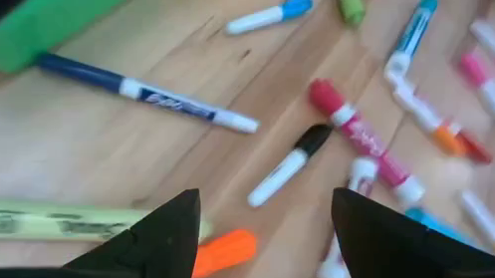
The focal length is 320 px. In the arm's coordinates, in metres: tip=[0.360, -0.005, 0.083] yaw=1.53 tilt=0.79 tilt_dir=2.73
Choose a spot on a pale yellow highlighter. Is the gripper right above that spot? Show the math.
Pale yellow highlighter: pixel (38, 219)
Spot straight below the gripper: (203, 235)
Gap right in the image ~ -0.083 m
Gap up in the image ~ 0.002 m
Image right, in the arm's axes = (cos(yaw), sin(yaw)) = (cos(1.53), sin(1.53)) = (0.041, 0.999)
Image up, in the arm's axes = (-sin(yaw), cos(yaw)) = (-0.999, 0.041)
Move = gap right * image right + gap up * image up = -0.083 * (0.041, 0.999) + 0.002 * (-0.999, 0.041) = (-0.005, -0.083) m
Goal = tip + move = (0.360, -0.005) + (-0.005, -0.083) = (0.355, -0.088) m
Distance to move = sqrt((-0.005)**2 + (-0.083)**2) = 0.083 m
Lined up (within 0.02 m)? 0.083 >= 0.02, so no
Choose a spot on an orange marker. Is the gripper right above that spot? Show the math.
Orange marker: pixel (224, 251)
Spot straight below the gripper: (203, 235)
Gap right in the image ~ 0.009 m
Gap up in the image ~ -0.010 m
Image right, in the arm's axes = (cos(yaw), sin(yaw)) = (cos(1.53), sin(1.53)) = (0.041, 0.999)
Image up, in the arm's axes = (-sin(yaw), cos(yaw)) = (-0.999, 0.041)
Move = gap right * image right + gap up * image up = 0.009 * (0.041, 0.999) + (-0.010) * (-0.999, 0.041) = (0.010, 0.009) m
Goal = tip + move = (0.360, -0.005) + (0.010, 0.009) = (0.370, 0.004) m
Distance to move = sqrt(0.010**2 + 0.009**2) = 0.013 m
Lined up (within 0.02 m)? 0.013 < 0.02, so yes
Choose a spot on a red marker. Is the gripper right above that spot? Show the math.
Red marker: pixel (364, 145)
Spot straight below the gripper: (203, 235)
Gap right in the image ~ 0.119 m
Gap up in the image ~ 0.070 m
Image right, in the arm's axes = (cos(yaw), sin(yaw)) = (cos(1.53), sin(1.53)) = (0.041, 0.999)
Image up, in the arm's axes = (-sin(yaw), cos(yaw)) = (-0.999, 0.041)
Move = gap right * image right + gap up * image up = 0.119 * (0.041, 0.999) + 0.070 * (-0.999, 0.041) = (-0.065, 0.122) m
Goal = tip + move = (0.360, -0.005) + (-0.065, 0.122) = (0.295, 0.117) m
Distance to move = sqrt((-0.065)**2 + 0.122**2) = 0.138 m
Lined up (within 0.02 m)? 0.138 >= 0.02, so no
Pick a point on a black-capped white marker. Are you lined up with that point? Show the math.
Black-capped white marker: pixel (288, 165)
Spot straight below the gripper: (203, 235)
Gap right in the image ~ 0.054 m
Gap up in the image ~ 0.047 m
Image right, in the arm's axes = (cos(yaw), sin(yaw)) = (cos(1.53), sin(1.53)) = (0.041, 0.999)
Image up, in the arm's axes = (-sin(yaw), cos(yaw)) = (-0.999, 0.041)
Move = gap right * image right + gap up * image up = 0.054 * (0.041, 0.999) + 0.047 * (-0.999, 0.041) = (-0.045, 0.056) m
Goal = tip + move = (0.360, -0.005) + (-0.045, 0.056) = (0.315, 0.051) m
Distance to move = sqrt((-0.045)**2 + 0.056**2) = 0.072 m
Lined up (within 0.02 m)? 0.072 >= 0.02, so no
